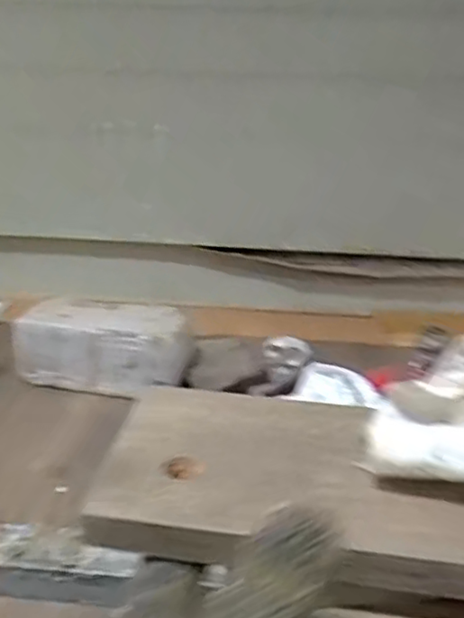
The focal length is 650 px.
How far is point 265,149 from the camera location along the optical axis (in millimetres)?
1451

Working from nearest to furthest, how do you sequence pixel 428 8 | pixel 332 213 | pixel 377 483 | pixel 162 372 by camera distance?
pixel 377 483, pixel 162 372, pixel 428 8, pixel 332 213

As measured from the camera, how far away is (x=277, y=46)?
3.832 feet

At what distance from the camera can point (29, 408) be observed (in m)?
0.860

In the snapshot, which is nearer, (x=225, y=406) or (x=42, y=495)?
(x=225, y=406)

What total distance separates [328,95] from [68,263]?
0.583 m

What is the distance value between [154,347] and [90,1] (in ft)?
2.212

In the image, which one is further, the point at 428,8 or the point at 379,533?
the point at 428,8

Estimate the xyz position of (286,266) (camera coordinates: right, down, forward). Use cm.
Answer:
(10.2, -8.0, 126.1)

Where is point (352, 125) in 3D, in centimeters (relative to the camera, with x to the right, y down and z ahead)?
(23.7, -36.0, 134.7)

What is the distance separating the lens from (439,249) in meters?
1.663

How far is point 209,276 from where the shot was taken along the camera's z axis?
1280mm

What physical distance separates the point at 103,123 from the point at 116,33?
0.618ft

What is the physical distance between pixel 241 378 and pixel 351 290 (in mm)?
473

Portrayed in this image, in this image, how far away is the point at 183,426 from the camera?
26.4cm

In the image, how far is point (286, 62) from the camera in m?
1.176

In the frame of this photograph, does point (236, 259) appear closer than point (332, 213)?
Yes

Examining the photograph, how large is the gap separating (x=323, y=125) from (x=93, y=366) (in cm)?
75.5

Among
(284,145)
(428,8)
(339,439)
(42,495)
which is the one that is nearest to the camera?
(339,439)

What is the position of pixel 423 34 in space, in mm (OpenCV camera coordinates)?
(297, -423, 1076)

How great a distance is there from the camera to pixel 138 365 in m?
0.851

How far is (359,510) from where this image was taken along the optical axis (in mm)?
220

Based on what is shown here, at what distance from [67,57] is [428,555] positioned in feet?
4.024
